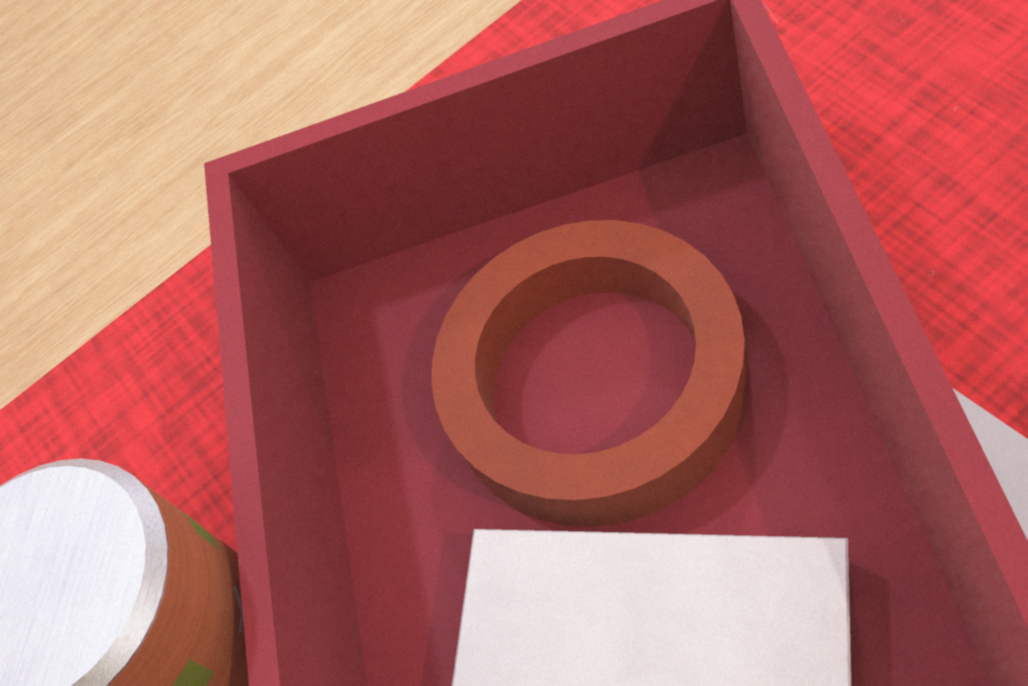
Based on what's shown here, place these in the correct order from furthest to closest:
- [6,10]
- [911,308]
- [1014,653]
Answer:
[6,10]
[911,308]
[1014,653]

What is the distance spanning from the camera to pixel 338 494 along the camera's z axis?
1.350 ft

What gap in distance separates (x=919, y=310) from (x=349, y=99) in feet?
3.866

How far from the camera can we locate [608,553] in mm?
355

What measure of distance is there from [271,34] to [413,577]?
1.326m

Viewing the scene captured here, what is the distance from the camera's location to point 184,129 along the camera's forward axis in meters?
1.531

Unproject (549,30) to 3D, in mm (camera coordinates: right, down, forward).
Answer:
(16, -137, 507)

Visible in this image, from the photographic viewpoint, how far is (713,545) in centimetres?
34.7

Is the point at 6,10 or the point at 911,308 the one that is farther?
the point at 6,10

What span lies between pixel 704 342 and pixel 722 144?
104 mm

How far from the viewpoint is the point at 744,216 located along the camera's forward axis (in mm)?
428

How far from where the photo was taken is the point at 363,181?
1.390ft

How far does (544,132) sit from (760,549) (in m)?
0.171

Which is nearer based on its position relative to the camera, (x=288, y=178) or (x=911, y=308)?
(x=911, y=308)

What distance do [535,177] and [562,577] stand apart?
0.161 meters

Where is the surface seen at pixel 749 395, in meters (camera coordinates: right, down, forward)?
(0.080, 0.018, 0.392)

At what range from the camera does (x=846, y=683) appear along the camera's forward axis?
31.8 centimetres

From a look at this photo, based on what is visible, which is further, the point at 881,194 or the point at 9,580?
the point at 881,194

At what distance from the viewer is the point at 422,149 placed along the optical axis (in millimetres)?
416

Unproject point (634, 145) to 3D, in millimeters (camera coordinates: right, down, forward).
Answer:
(46, -75, 439)

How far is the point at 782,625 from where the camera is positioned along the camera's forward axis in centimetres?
33.1

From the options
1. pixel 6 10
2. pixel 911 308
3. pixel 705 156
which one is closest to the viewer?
pixel 911 308

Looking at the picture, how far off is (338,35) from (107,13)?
0.401 m
